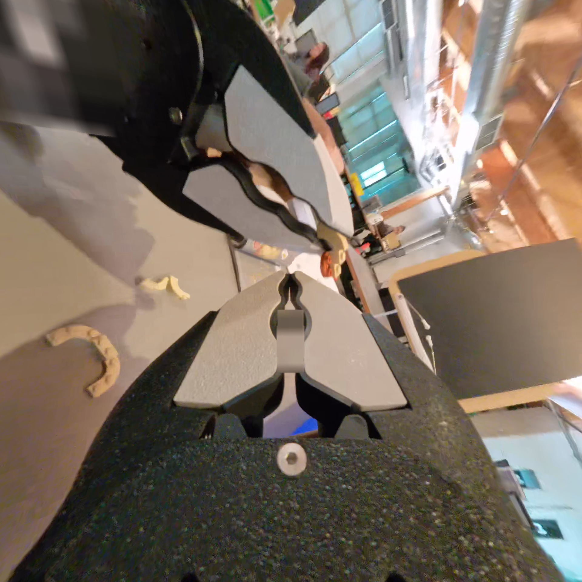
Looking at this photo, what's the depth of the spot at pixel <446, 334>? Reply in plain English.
Looking through the camera, the spot at pixel <446, 334> is about 54.8 centimeters away.
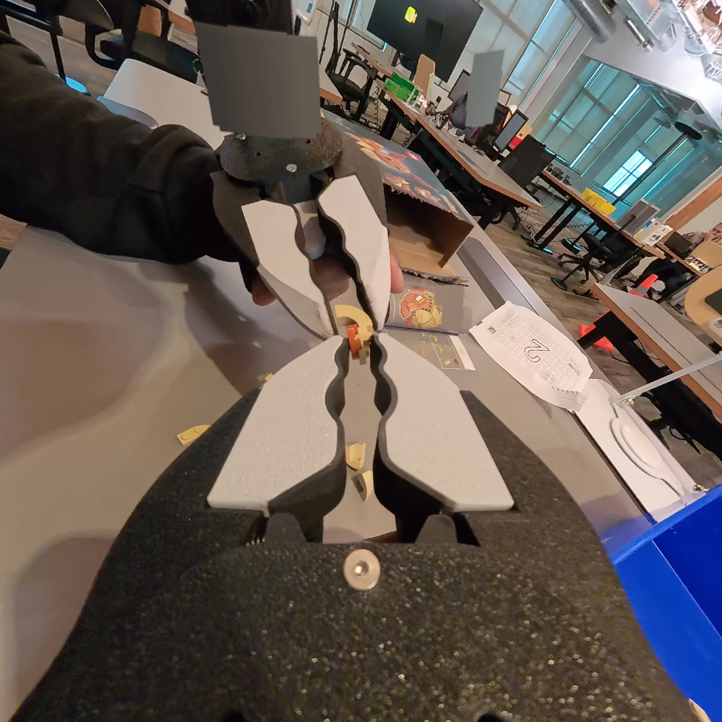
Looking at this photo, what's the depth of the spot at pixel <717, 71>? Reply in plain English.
Looking through the camera, the spot at pixel <717, 71> is about 423.2 centimeters away.
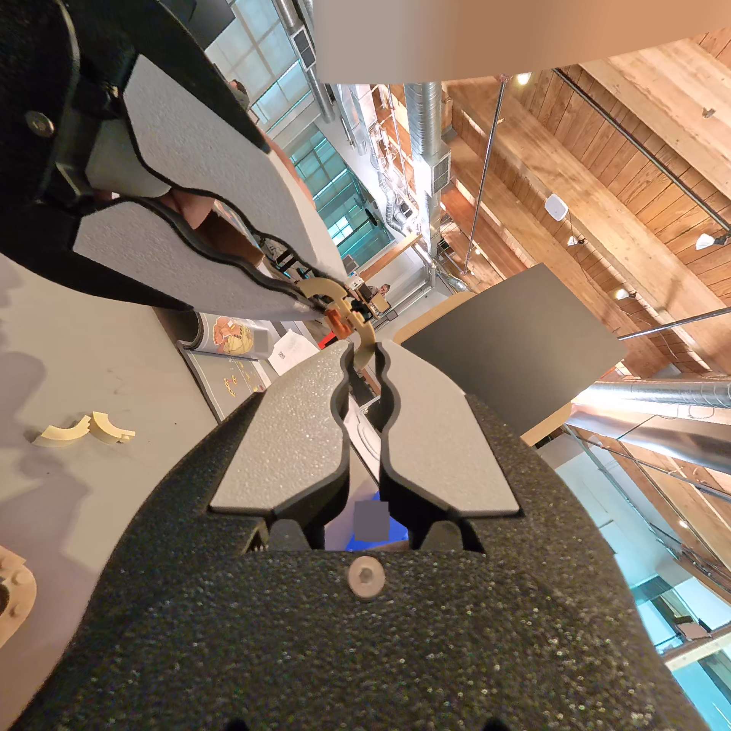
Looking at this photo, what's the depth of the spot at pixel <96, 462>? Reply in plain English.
Looking through the camera, the spot at pixel <96, 462> is about 17.8 centimeters away.
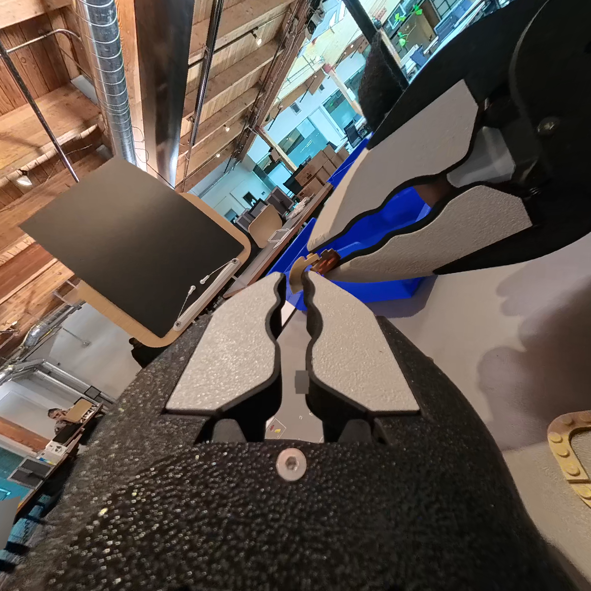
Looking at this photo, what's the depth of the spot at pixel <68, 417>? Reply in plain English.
Looking through the camera, the spot at pixel <68, 417> is about 440.7 centimeters away.
